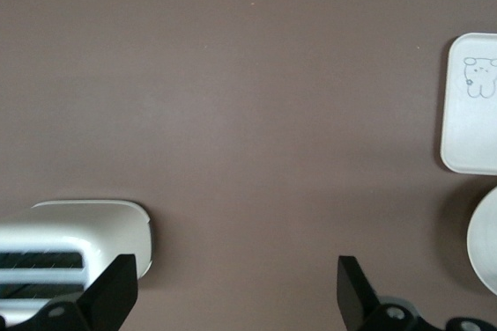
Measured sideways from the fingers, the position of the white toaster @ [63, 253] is 10.3 inches to the left.
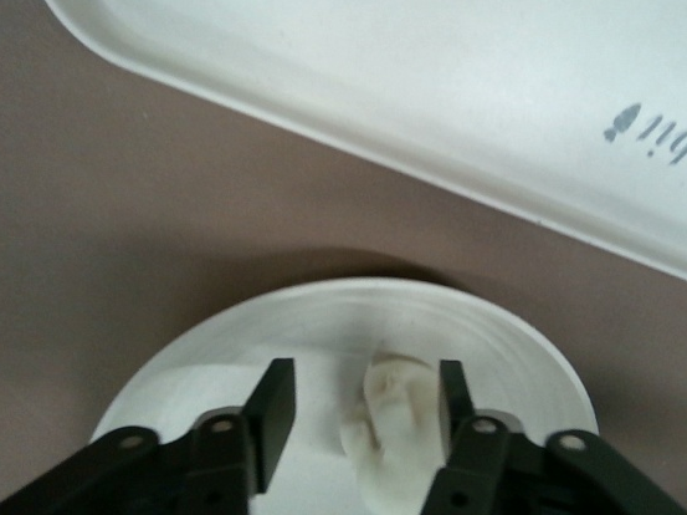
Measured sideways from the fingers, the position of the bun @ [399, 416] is 0.5 inches to the right.
